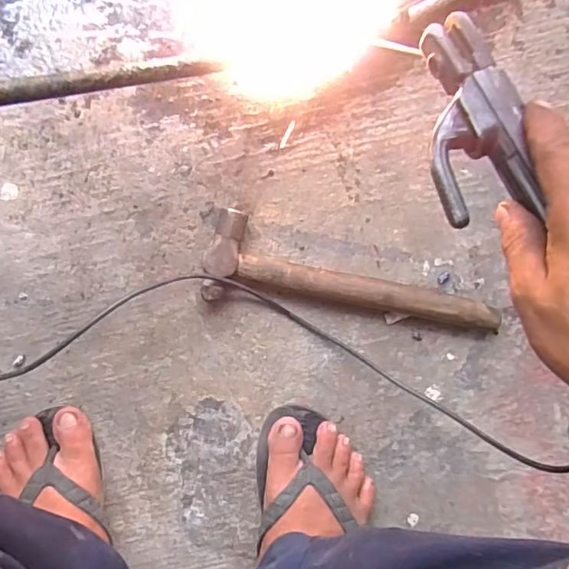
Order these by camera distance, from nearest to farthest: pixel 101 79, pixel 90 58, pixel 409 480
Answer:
pixel 101 79 → pixel 90 58 → pixel 409 480

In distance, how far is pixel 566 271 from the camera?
0.248m

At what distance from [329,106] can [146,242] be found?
8.68 inches

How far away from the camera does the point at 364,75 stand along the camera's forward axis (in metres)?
0.511

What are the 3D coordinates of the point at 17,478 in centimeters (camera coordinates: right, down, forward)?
(-24.2, 17.5, 47.3)

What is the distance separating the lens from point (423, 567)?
0.944ft

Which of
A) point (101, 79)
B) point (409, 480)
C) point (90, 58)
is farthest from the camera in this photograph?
point (409, 480)

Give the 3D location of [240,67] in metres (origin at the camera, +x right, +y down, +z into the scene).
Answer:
(-0.042, -0.210, 0.504)

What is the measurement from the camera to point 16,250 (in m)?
0.488

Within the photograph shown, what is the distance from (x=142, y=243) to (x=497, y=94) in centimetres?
33.4

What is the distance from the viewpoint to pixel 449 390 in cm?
54.6

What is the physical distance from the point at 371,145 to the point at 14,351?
0.397 metres

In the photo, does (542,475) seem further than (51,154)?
Yes

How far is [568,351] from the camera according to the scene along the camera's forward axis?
253mm

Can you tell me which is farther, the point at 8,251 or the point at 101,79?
the point at 8,251

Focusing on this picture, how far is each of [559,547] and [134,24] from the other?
50.8 centimetres

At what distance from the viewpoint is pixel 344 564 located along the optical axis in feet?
1.147

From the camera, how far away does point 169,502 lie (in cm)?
52.3

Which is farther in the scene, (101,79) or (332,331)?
(332,331)

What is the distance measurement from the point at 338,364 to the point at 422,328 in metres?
0.091

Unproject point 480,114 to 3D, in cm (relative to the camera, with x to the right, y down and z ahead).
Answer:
(10.9, -9.5, 29.9)

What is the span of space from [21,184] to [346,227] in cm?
31.3

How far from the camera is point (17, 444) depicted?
0.478 m
